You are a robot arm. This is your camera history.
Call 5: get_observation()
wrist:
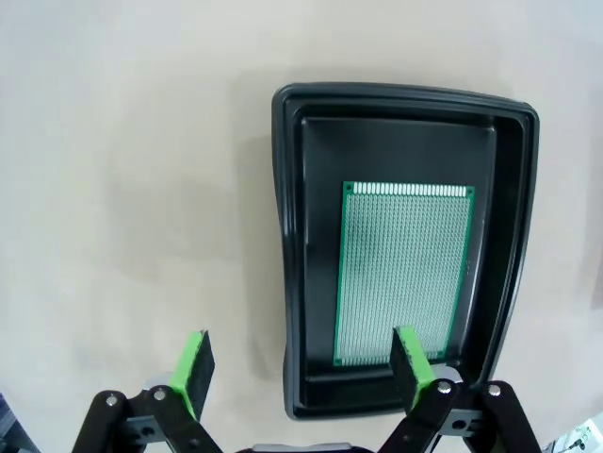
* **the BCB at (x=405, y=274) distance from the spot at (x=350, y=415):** 4 in
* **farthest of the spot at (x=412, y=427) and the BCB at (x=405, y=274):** the BCB at (x=405, y=274)
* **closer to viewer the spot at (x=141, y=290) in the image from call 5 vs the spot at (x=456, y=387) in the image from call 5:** the spot at (x=456, y=387) in the image from call 5
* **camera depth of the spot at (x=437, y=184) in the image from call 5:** 7 in
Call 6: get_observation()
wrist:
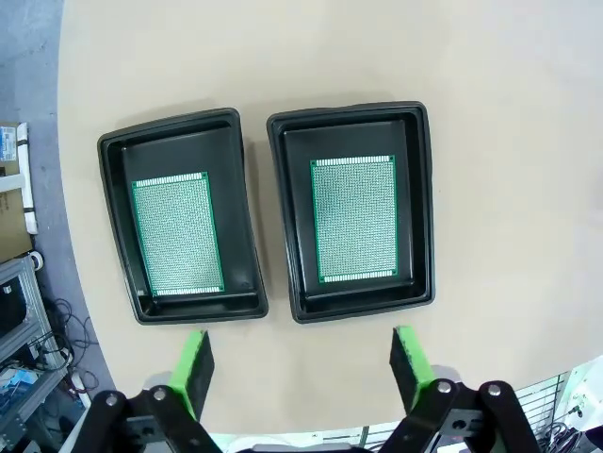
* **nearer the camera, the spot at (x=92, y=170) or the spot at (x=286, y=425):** the spot at (x=92, y=170)
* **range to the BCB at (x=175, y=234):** 12 in
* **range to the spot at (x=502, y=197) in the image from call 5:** 7 in
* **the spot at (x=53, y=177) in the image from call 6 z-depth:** 45 in
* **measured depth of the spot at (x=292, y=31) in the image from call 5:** 6 in
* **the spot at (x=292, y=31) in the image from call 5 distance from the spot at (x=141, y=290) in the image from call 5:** 7 in
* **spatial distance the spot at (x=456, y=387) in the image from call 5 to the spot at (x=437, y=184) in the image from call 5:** 5 in
